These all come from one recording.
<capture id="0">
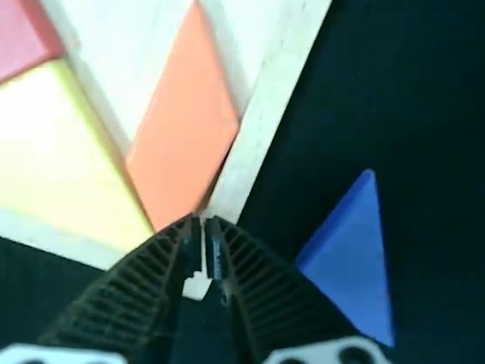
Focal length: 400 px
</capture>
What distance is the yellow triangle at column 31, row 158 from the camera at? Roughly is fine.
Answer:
0.12 metres.
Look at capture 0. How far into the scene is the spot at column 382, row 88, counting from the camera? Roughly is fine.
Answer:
0.12 metres.
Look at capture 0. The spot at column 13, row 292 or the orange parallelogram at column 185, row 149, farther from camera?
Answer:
The spot at column 13, row 292.
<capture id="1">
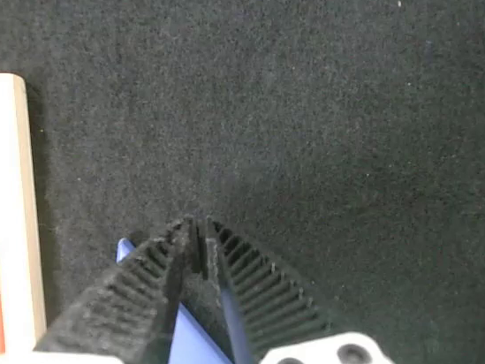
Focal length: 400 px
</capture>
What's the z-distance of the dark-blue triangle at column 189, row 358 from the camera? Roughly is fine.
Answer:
0.14 metres.
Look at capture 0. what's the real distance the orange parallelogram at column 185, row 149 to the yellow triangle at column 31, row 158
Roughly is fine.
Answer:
0.05 metres.
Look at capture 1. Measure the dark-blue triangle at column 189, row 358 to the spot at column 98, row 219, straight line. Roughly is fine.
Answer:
0.06 metres.
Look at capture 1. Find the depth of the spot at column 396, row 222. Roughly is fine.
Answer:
0.15 metres.
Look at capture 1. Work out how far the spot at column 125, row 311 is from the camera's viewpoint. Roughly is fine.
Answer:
0.09 metres.
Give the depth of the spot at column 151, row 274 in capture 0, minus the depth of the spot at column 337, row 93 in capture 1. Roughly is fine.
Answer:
-0.04 metres.
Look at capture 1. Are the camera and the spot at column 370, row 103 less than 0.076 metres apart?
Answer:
No.
